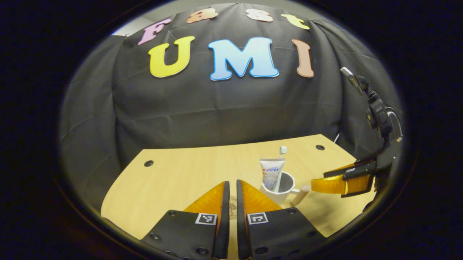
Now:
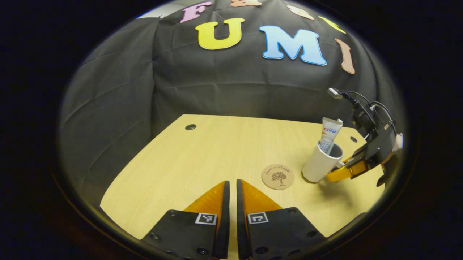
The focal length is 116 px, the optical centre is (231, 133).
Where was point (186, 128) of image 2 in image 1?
[144, 164]
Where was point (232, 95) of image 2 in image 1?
[184, 125]
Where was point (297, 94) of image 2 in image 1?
[250, 114]
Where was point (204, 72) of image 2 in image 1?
[156, 103]
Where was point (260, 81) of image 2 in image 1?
[210, 107]
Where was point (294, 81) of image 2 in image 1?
[245, 101]
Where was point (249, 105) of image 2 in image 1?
[202, 133]
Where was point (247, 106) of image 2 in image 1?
[201, 134]
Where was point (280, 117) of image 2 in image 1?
[236, 141]
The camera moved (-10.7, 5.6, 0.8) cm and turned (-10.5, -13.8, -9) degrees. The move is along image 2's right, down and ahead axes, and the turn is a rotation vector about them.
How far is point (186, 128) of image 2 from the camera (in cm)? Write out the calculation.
Match in image 1: (144, 164)
Lens distortion: too large to triangulate
Depth ≈ 58.0 cm
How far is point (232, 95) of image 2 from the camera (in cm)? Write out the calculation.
Match in image 1: (184, 125)
Lens distortion: too large to triangulate
Depth ≈ 68.9 cm
